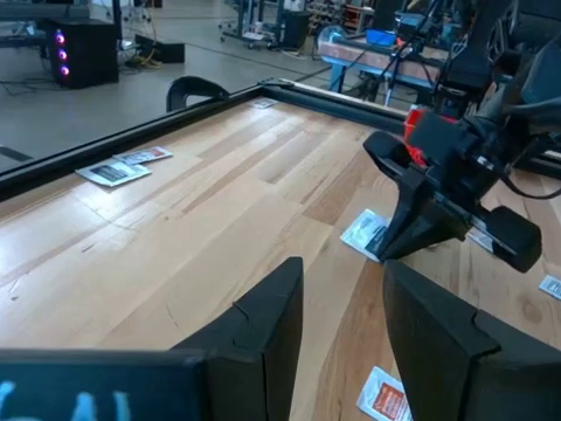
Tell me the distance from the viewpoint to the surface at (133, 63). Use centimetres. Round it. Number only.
361
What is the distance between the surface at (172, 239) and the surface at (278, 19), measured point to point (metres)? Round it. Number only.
4.42
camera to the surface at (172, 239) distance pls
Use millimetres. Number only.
354
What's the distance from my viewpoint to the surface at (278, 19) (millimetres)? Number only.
4215
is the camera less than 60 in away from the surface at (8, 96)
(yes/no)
no
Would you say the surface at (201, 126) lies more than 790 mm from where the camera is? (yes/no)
no
